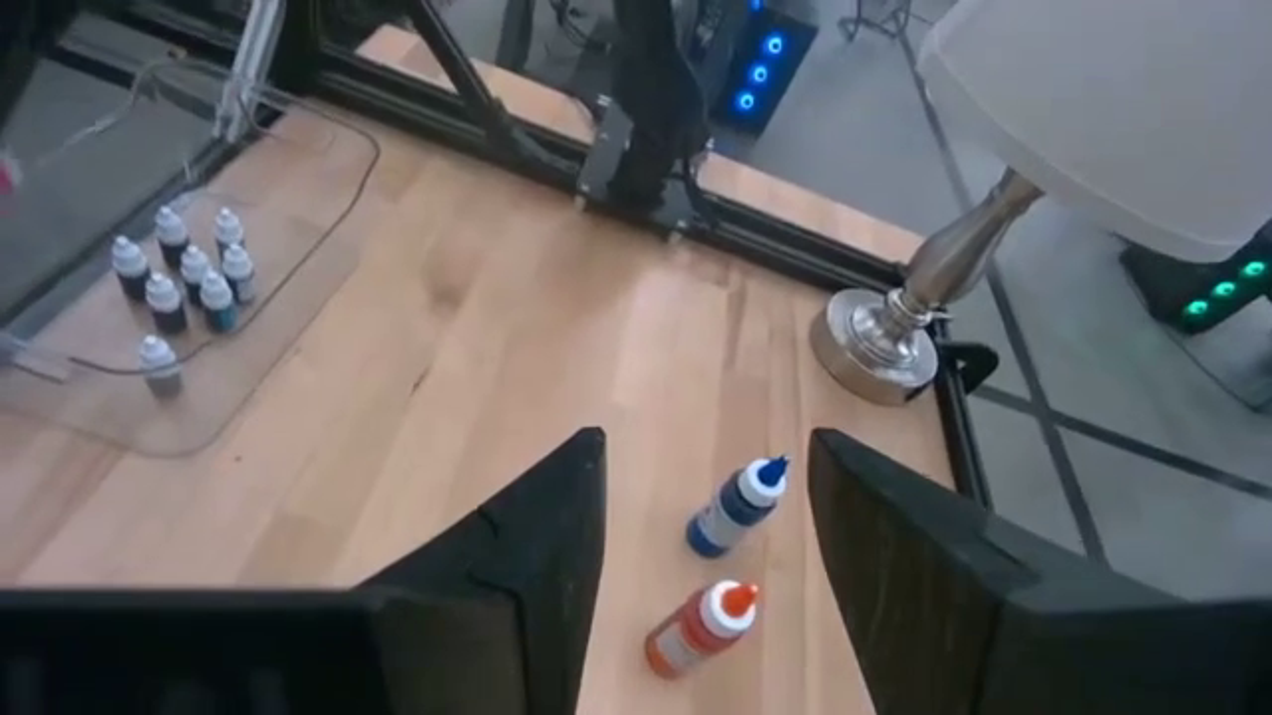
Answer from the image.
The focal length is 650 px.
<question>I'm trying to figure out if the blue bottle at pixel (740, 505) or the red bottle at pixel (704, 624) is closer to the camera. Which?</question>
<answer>red bottle</answer>
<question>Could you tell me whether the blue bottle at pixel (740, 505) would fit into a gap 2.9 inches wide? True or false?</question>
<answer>True</answer>
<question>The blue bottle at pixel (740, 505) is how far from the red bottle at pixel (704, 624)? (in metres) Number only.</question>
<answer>0.090</answer>
